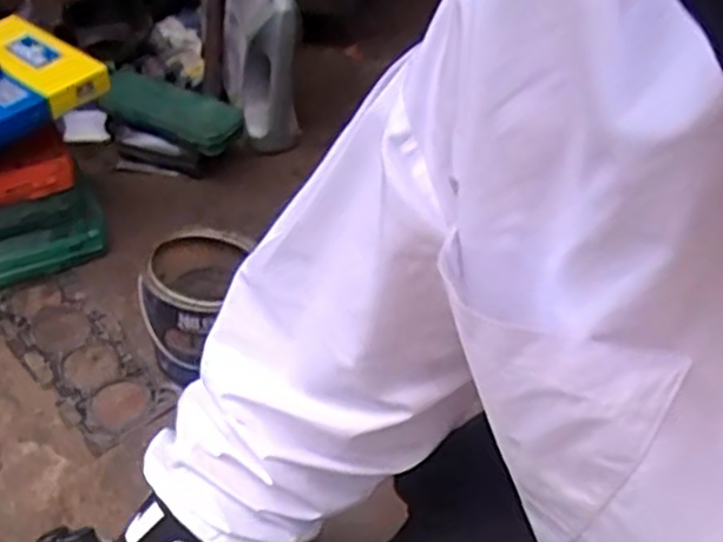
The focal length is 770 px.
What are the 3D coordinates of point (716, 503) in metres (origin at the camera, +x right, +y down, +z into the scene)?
(0.119, 0.081, 0.282)

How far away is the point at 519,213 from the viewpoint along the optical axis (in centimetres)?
27.7

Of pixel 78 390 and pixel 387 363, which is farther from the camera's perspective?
pixel 78 390

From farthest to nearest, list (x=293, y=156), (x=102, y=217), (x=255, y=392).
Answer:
1. (x=293, y=156)
2. (x=102, y=217)
3. (x=255, y=392)

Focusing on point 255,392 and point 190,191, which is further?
point 190,191

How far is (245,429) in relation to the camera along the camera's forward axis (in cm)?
38.2

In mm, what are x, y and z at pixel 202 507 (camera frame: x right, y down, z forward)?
(-85, 127, 394)

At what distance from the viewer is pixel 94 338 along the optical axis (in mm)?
992

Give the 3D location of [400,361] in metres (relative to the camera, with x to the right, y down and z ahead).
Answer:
(0.016, 0.041, 0.351)

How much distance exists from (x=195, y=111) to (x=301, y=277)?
0.954 meters

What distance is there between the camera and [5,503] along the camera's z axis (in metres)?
0.788

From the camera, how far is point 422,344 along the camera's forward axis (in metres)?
0.349

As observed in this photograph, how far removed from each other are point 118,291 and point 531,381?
88.3 cm

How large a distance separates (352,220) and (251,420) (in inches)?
4.55

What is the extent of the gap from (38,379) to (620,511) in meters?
0.816

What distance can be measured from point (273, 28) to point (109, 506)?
0.780 meters

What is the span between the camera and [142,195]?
1175 millimetres

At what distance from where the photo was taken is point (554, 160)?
0.266 metres

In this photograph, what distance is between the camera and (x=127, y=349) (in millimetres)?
992

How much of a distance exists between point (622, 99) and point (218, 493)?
27.0 cm

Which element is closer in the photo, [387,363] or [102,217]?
[387,363]

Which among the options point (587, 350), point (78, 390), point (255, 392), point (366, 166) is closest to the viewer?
point (587, 350)

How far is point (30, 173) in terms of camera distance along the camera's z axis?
991 mm
